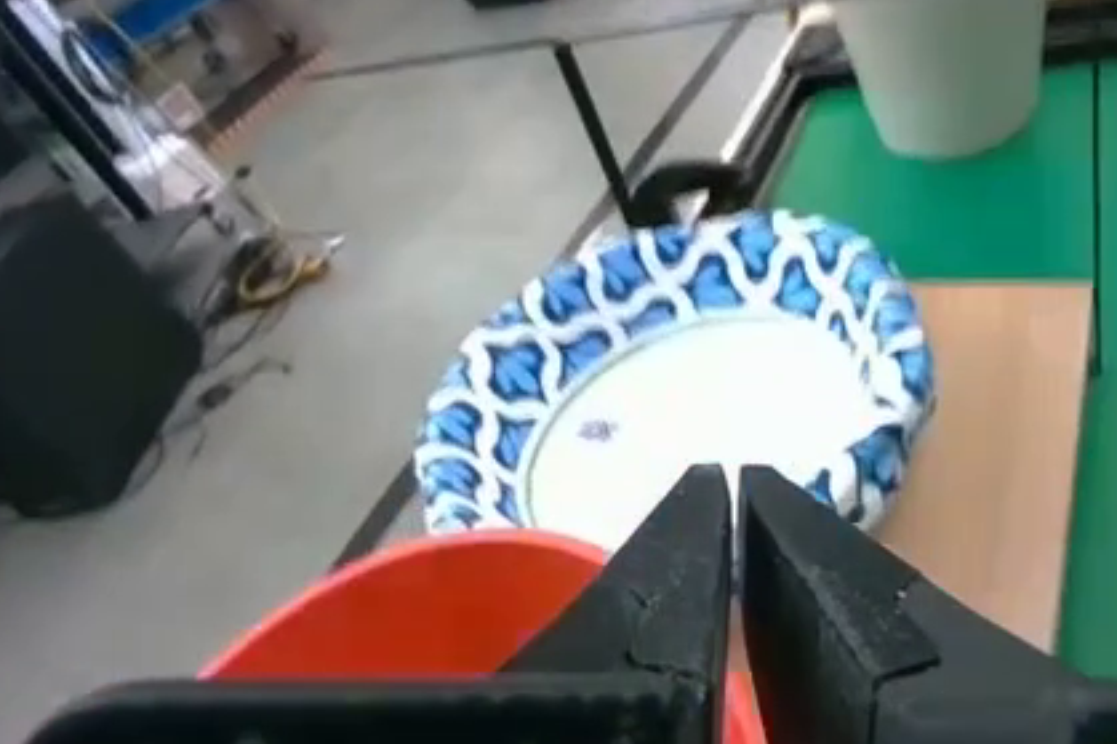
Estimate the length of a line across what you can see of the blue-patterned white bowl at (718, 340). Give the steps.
Physical size: about 18.0 cm
Opposite edges: (430, 401), (933, 360)
Apparent size = sqrt((933 - 430)^2 + (401 - 360)^2) = 505 px
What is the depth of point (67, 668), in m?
1.669
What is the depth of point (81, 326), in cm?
208.1
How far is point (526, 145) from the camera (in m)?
2.763
